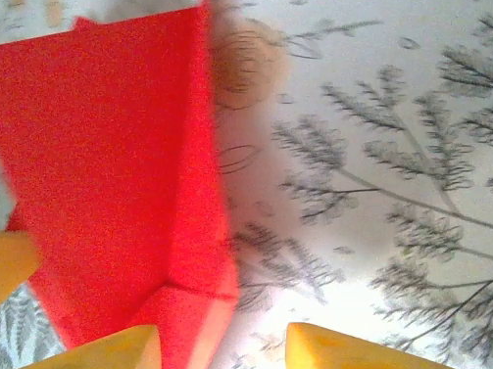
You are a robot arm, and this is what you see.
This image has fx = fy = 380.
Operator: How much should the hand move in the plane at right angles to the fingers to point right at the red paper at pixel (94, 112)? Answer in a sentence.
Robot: Along its own axes, the gripper should go toward the red paper at pixel (94, 112) by 41 millimeters to the left and 44 millimeters up.
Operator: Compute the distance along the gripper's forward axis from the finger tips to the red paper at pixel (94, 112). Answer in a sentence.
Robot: Looking down the gripper's axis, the fingertips are behind the red paper at pixel (94, 112) by 56 millimeters.
